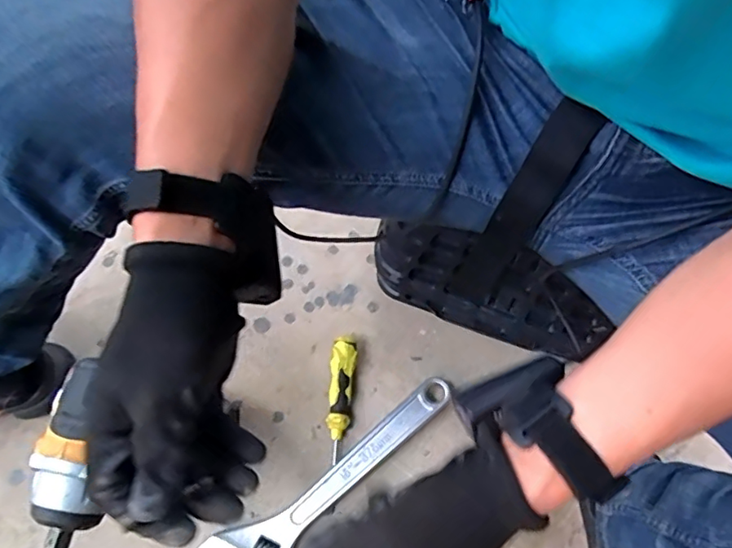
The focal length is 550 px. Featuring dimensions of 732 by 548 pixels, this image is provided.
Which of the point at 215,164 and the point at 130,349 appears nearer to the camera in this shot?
the point at 130,349

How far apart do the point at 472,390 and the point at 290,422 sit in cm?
36.2

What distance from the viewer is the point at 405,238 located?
1.912 feet

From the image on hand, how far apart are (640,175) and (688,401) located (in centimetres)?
14.9

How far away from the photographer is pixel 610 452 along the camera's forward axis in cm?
25.3

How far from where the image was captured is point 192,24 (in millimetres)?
304

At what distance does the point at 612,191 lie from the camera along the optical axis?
35.4 centimetres

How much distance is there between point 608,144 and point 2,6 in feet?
1.192

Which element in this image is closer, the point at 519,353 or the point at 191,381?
the point at 191,381

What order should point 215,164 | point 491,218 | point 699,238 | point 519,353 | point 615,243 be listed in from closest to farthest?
point 215,164 → point 699,238 → point 615,243 → point 491,218 → point 519,353

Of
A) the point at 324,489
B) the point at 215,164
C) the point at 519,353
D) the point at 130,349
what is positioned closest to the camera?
the point at 130,349

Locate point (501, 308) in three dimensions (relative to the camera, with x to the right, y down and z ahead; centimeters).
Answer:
(15.1, 4.1, 59.3)

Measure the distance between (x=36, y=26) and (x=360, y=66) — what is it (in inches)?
7.48

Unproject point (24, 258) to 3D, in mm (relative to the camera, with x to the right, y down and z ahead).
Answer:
(-269, -8, 457)

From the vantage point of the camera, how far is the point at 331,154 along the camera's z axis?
1.323ft

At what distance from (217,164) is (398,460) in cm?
43.3

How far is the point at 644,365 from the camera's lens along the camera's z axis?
0.845 ft

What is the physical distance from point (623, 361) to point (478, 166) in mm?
191

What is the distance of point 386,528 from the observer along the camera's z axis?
263 mm

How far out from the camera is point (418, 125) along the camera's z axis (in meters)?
0.401

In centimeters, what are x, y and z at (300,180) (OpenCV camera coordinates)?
(-4.6, -6.6, 41.8)

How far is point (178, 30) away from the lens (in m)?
0.306

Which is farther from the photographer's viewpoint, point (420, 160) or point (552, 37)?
point (420, 160)
